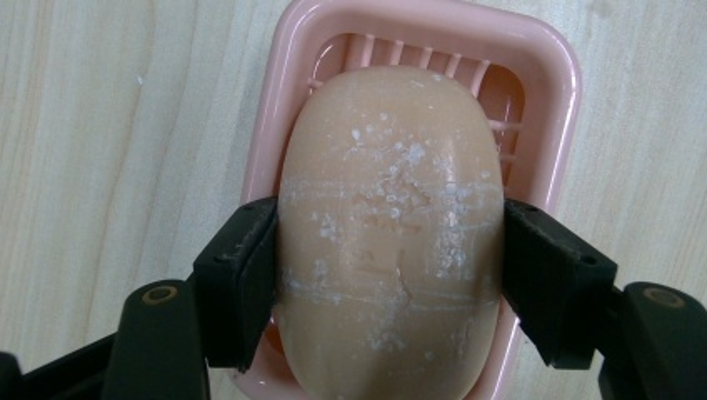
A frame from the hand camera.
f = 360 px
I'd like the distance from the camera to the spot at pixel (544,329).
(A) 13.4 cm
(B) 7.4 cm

B

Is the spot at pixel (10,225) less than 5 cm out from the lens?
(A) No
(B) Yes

A

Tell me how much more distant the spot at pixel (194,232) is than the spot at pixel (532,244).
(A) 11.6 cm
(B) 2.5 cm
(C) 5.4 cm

C

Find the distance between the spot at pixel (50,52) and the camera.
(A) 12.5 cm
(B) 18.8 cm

A

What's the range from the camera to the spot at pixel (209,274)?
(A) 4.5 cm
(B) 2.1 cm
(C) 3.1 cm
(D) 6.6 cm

D

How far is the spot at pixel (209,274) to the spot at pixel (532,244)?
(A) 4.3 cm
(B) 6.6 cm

B

